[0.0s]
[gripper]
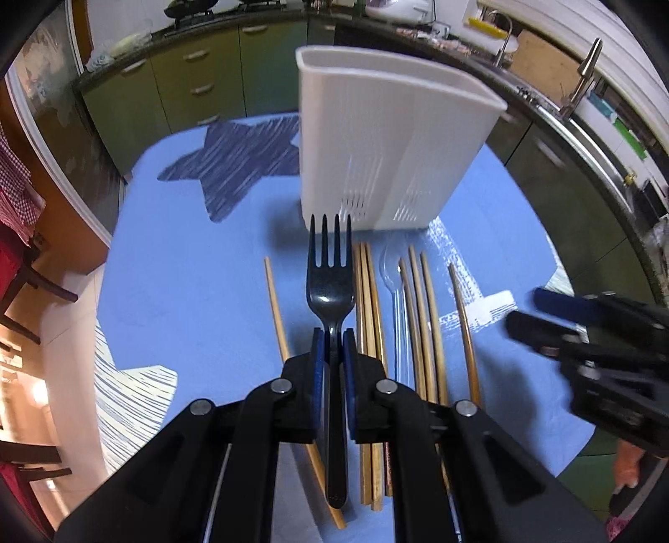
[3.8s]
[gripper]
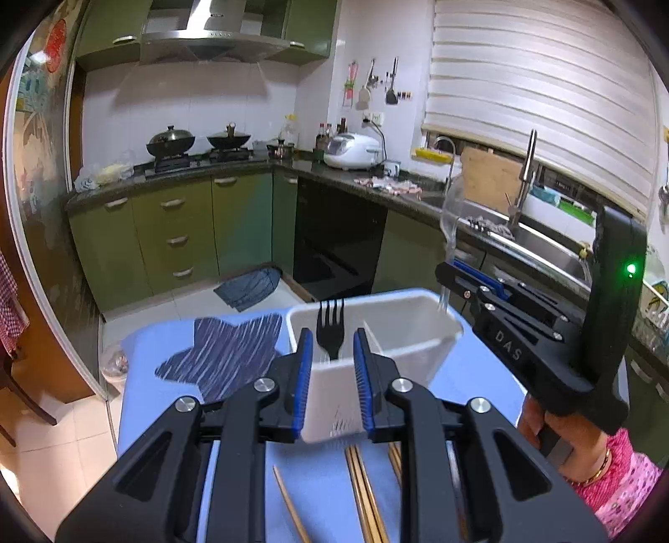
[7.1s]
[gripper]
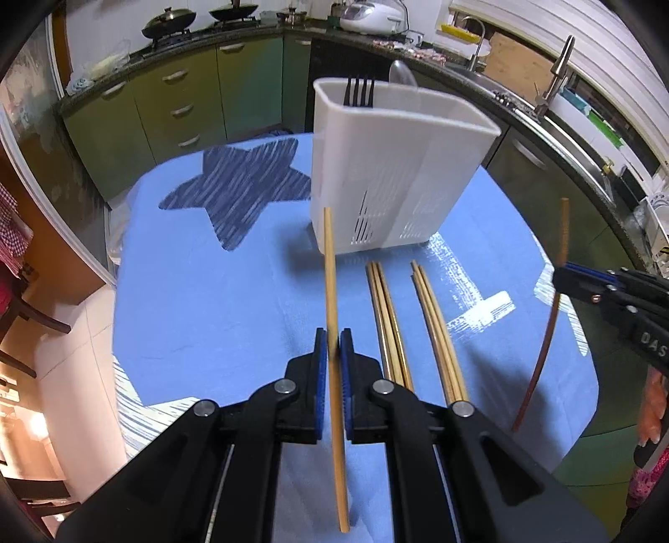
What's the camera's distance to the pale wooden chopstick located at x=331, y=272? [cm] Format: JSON {"estimate_cm": 14.3}
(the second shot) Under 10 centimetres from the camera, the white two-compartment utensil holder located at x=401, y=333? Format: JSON {"estimate": false}
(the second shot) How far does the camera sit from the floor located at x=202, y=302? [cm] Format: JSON {"estimate_cm": 148.9}
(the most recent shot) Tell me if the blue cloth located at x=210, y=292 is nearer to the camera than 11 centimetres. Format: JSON {"estimate": false}
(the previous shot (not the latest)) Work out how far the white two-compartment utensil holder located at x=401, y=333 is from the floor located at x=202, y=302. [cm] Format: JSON {"estimate_cm": 153.1}
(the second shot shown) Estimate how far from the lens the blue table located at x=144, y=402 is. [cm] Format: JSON {"estimate_cm": 24.0}
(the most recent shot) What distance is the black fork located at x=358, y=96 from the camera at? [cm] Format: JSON {"estimate_cm": 16.7}
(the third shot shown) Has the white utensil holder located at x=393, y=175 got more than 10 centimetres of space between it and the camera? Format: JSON {"estimate": true}
